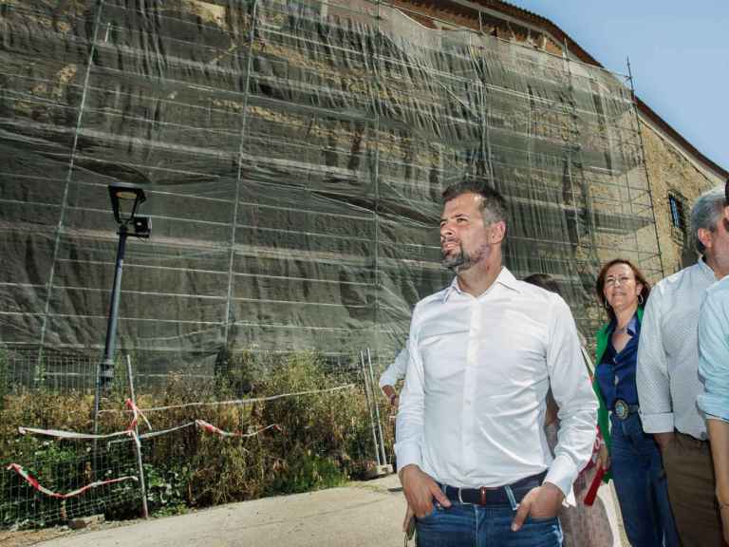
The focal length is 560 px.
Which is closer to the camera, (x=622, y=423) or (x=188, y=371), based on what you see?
(x=622, y=423)

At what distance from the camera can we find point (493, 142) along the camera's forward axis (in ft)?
39.7

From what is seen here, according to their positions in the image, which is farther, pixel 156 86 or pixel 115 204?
pixel 156 86

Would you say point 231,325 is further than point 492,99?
No

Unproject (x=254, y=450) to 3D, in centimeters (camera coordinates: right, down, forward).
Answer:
(-116, 189, 615)

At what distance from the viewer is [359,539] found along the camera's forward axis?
3.83 m

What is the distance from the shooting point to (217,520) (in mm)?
4746

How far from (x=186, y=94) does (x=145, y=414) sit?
604cm

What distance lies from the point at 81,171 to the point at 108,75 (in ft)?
5.82

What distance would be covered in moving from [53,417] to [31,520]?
1011 millimetres

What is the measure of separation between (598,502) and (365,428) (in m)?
5.14

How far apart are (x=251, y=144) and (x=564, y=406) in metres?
9.24

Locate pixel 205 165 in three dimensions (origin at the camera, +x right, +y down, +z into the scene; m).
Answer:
(-2.60, -1.78, 9.56)

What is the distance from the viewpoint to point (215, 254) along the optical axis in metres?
9.21

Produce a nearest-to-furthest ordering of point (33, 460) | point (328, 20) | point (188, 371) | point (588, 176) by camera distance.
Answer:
point (33, 460)
point (188, 371)
point (328, 20)
point (588, 176)

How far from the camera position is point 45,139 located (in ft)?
29.5

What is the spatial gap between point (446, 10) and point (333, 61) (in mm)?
9827

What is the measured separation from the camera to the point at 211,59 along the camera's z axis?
10342 mm

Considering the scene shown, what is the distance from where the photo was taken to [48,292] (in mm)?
8154

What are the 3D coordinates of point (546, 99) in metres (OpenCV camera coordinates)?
(4.37, -4.18, 13.25)

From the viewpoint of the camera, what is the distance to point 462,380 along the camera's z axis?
166 cm

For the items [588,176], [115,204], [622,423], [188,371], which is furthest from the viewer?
[588,176]

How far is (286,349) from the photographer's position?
9.08 meters
